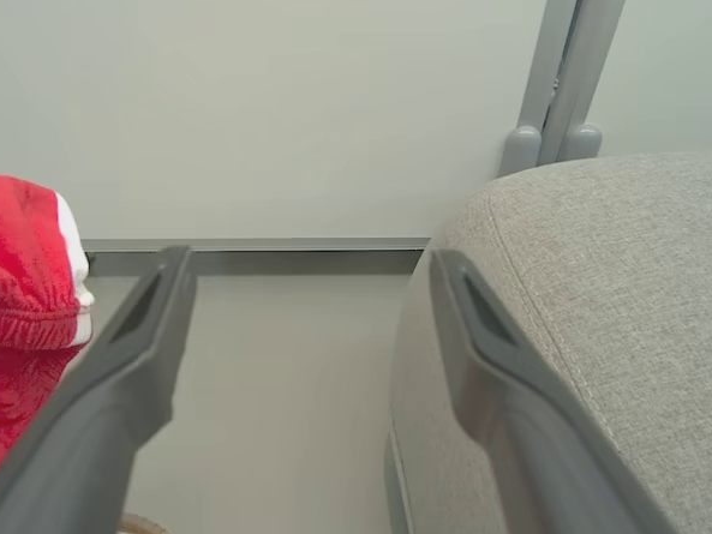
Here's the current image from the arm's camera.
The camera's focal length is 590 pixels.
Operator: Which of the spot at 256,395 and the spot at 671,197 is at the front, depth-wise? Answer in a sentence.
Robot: The nearer to the camera, of the spot at 256,395 and the spot at 671,197, is the spot at 671,197.
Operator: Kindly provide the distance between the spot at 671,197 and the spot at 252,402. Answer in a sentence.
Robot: Measured in 3D, the distance from the spot at 671,197 to the spot at 252,402 is 18.0 inches.
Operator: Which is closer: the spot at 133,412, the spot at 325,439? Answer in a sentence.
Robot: Between the spot at 133,412 and the spot at 325,439, the lens is nearest to the spot at 133,412.
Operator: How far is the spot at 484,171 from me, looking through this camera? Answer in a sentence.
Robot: The estimated depth of the spot at 484,171 from the camera is 28.1 inches.
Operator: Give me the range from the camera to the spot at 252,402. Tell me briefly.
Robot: The spot at 252,402 is at a depth of 25.6 inches.
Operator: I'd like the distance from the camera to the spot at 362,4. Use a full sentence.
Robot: The distance from the camera to the spot at 362,4 comes out to 22.5 inches.
